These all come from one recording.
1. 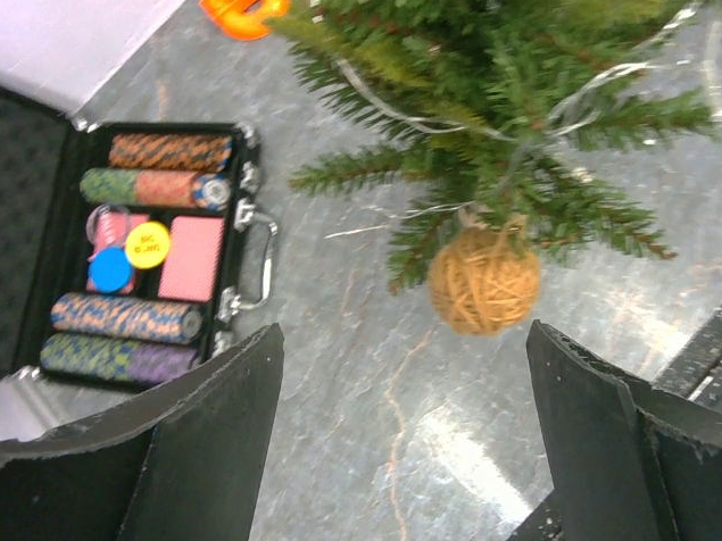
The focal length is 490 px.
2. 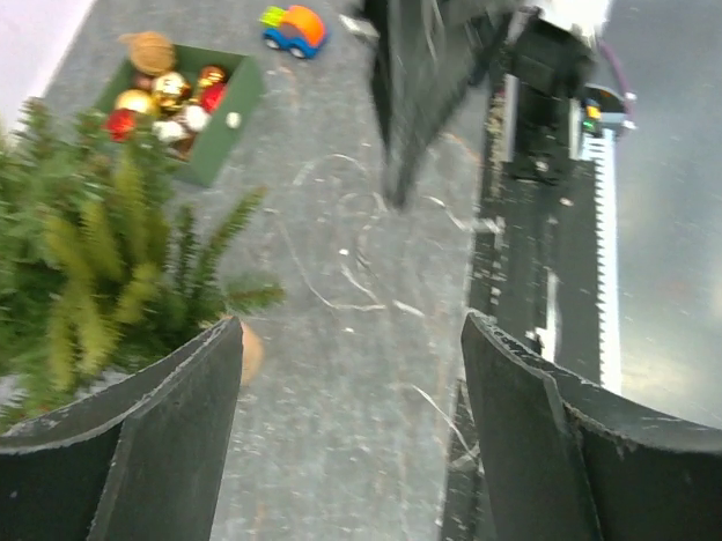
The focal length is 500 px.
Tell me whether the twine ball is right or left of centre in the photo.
left
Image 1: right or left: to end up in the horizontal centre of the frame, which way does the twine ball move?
left
